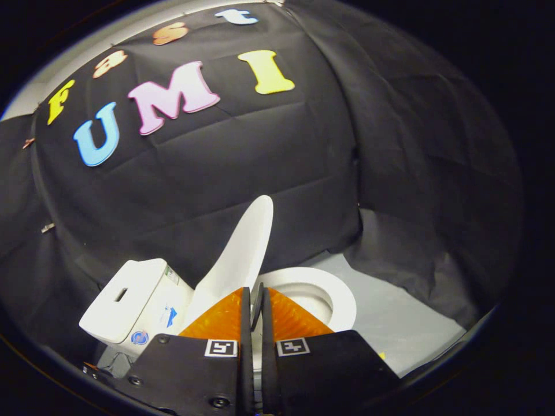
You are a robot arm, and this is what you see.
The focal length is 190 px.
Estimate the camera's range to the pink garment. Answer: Not found.
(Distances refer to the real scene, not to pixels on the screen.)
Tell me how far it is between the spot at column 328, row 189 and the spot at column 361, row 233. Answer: About 48.2 centimetres.
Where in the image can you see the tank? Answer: column 121, row 293
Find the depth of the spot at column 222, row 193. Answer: About 72.2 centimetres.
